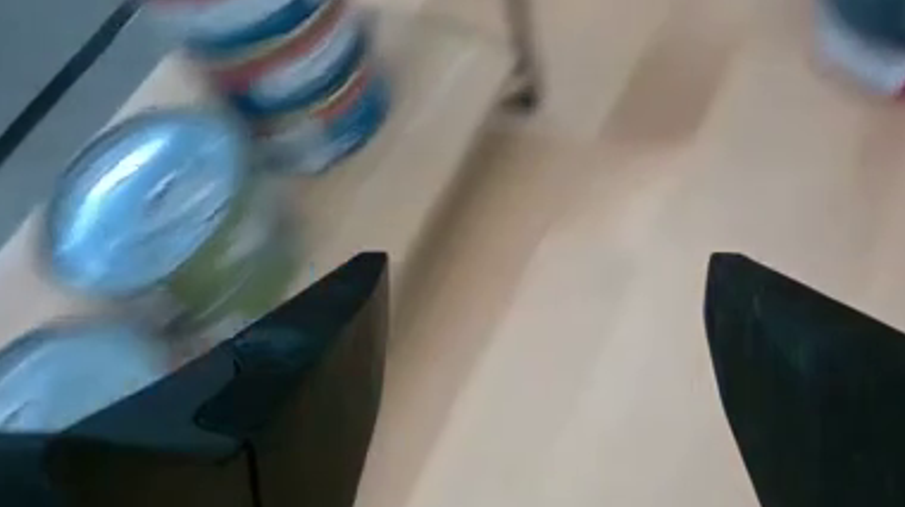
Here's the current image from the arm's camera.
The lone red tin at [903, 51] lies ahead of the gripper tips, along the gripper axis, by 0.27 m.
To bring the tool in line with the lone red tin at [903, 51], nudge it right.
